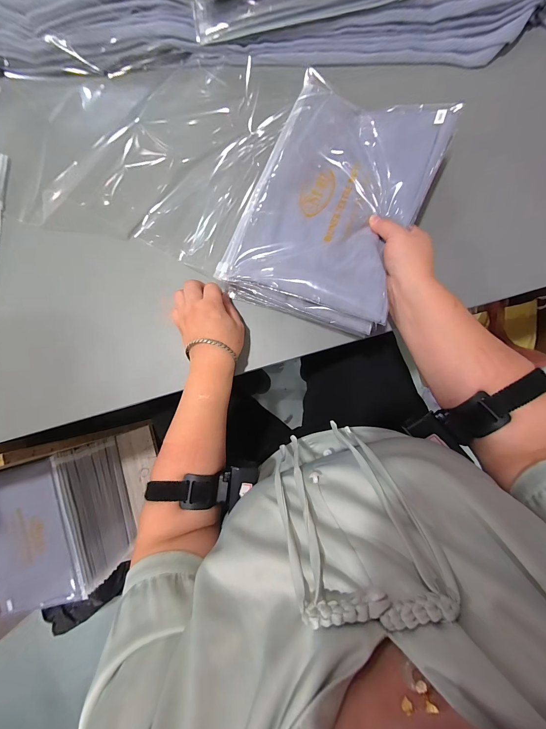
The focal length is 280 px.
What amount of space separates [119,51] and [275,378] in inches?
34.04

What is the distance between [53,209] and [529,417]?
2.003 feet

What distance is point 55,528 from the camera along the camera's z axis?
593 mm

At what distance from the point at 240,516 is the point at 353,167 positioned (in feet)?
1.358

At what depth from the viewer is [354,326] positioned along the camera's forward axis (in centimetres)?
33.4

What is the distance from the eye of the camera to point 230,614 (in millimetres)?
193

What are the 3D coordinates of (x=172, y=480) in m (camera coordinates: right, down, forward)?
(-0.109, 0.124, 0.307)

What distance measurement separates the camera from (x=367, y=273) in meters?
0.315

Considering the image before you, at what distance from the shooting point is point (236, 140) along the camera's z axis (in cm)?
39.3

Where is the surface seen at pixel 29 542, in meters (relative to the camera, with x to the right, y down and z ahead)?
(-0.515, 0.374, 0.604)

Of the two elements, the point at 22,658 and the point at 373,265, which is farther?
the point at 22,658

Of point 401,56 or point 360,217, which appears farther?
point 401,56

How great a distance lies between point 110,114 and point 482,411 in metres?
0.616

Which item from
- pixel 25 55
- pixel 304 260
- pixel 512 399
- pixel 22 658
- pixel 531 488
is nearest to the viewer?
pixel 531 488

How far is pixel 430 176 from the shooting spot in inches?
12.65

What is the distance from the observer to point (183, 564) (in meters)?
0.260

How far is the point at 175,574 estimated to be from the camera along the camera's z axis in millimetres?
248

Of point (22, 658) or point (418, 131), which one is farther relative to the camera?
point (22, 658)

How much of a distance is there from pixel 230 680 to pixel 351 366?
416 millimetres

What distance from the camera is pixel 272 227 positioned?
13.84 inches

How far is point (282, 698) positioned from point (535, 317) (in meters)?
1.196

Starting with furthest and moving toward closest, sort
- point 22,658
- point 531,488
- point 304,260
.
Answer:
point 22,658 > point 304,260 > point 531,488

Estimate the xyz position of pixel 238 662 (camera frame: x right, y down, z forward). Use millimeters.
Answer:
(-21, 179, 172)
